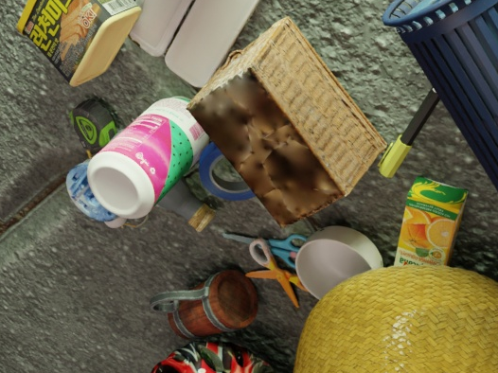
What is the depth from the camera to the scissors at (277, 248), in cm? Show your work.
Opposite edges: (222, 232), (295, 262)
Physical span parallel to the image plane ≈ 10.3 cm
Span in the image = √((295 - 222)² + (262 - 232)²) = 79 px
Focal length ≈ 870 px
Distance = focal length · physical span / span in the image = 870 · 10.3 / 79 = 113.4 cm
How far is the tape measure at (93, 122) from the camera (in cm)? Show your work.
Opposite edges: (77, 104), (108, 142)
Physical span parallel to the image plane ≈ 6.4 cm
Span in the image = √((108 - 77)² + (142 - 104)²) = 49 px
Distance = focal length · physical span / span in the image = 870 · 6.4 / 49 = 113.6 cm
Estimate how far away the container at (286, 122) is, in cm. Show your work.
Opposite edges: (233, 51), (344, 197)
Physical span parallel to the image plane ≈ 20.1 cm
Span in the image = √((344 - 233)² + (197 - 51)²) = 183 px
Distance = focal length · physical span / span in the image = 870 · 20.1 / 183 = 95.6 cm
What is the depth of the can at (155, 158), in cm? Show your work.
Opposite edges: (100, 203), (194, 118)
Physical span parallel to the image plane ≈ 15.1 cm
Span in the image = √((194 - 100)² + (203 - 118)²) = 127 px
Distance = focal length · physical span / span in the image = 870 · 15.1 / 127 = 103.4 cm
